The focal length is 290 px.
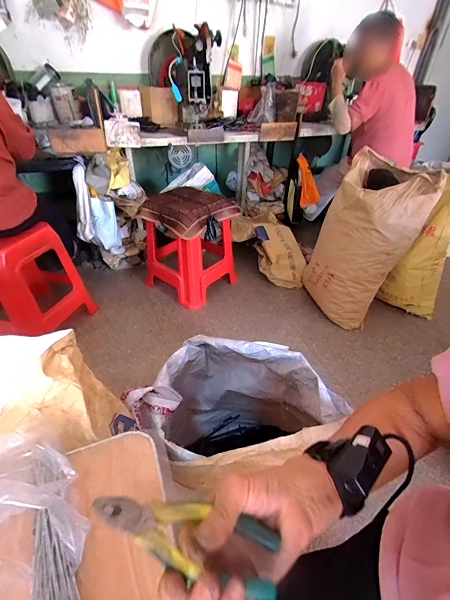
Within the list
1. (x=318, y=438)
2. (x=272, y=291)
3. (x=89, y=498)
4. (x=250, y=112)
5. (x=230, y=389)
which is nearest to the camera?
(x=89, y=498)

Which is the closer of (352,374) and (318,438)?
(318,438)

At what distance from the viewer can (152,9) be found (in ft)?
5.037

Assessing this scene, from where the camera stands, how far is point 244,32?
5.838 feet

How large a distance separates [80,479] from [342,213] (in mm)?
1342

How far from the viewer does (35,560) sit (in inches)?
11.39

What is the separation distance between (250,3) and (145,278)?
1.678m

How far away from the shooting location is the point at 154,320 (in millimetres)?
1488

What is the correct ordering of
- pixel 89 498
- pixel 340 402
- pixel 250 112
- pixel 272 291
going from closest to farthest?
pixel 89 498 < pixel 340 402 < pixel 272 291 < pixel 250 112

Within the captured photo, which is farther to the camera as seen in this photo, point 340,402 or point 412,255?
point 412,255

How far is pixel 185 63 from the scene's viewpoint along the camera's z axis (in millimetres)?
1585

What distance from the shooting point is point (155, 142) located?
4.748ft

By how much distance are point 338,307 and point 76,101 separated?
5.659 ft

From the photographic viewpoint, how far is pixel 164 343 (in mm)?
1369

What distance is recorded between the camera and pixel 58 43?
153.3cm

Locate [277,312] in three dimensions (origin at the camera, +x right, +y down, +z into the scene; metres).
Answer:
(0.279, 0.068, 1.558)

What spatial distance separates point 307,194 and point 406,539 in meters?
2.008

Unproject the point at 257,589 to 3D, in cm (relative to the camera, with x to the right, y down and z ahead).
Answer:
(2.5, 21.6, 22.0)

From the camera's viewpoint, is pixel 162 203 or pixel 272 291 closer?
pixel 162 203

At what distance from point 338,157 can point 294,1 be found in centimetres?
102.3

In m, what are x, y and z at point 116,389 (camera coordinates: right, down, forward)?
(-0.427, 0.352, 1.157)

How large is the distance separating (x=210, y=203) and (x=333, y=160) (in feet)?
4.971

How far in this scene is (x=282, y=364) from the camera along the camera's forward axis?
2.068 ft
